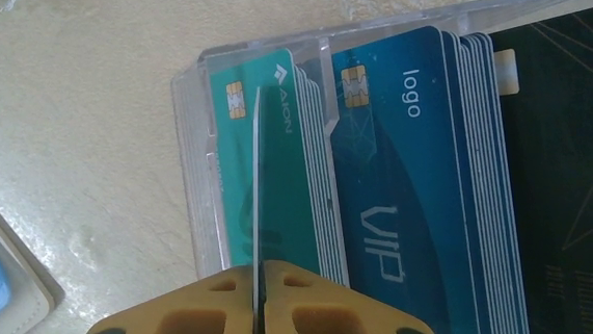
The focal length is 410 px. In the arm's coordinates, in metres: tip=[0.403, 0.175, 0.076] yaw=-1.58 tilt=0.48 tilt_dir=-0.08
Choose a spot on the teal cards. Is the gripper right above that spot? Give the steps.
Teal cards: at (290, 199)
Spot straight below the gripper: (258, 254)
Offset right in the picture ≈ 0.008 m
Offset up in the picture ≈ 0.016 m
Picture right, in the arm's axes = (cos(yaw), sin(yaw)) = (cos(-1.58), sin(-1.58)) = (-0.009, -1.000)
Picture up, in the arm's axes = (-sin(yaw), cos(yaw)) = (1.000, -0.009)
Move = offset right × picture right + offset up × picture up = 0.008 × (-0.009, -1.000) + 0.016 × (1.000, -0.009) = (0.016, -0.008) m
New position = tip + move = (0.403, 0.175) + (0.016, -0.008) = (0.419, 0.167) m
Distance to move = √(0.016² + (-0.008)²) = 0.018 m
Lined up (within 0.02 m)? 0.018 < 0.02, so yes
